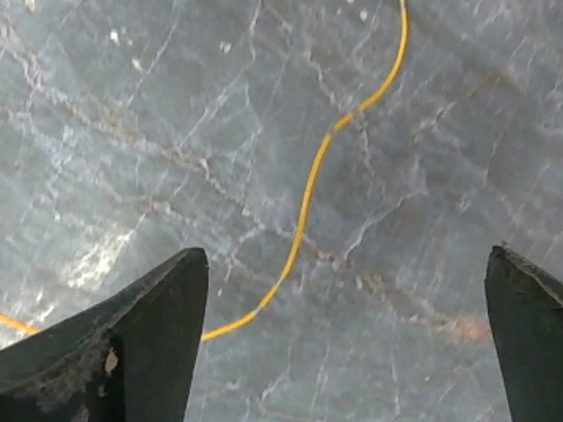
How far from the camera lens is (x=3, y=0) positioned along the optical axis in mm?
194

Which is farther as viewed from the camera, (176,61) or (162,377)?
(176,61)

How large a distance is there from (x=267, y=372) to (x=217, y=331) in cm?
2.6

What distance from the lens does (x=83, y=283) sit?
219 millimetres

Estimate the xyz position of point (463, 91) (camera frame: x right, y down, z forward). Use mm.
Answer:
(66, -43, 215)

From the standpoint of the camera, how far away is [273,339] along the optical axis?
0.762ft

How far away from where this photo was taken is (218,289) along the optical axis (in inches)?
8.86

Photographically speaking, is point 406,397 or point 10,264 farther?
point 406,397

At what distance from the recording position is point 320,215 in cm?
22.2

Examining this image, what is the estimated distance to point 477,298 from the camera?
0.780ft

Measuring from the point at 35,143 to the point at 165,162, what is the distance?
4.1 cm

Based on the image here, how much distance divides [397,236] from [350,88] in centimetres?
5.8

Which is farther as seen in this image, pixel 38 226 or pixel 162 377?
pixel 38 226

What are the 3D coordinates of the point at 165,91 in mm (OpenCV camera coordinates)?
(-38, -39, 205)

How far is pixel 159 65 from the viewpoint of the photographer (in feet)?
0.665

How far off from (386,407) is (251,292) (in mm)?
75

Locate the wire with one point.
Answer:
(316,173)

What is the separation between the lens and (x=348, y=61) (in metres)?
0.208
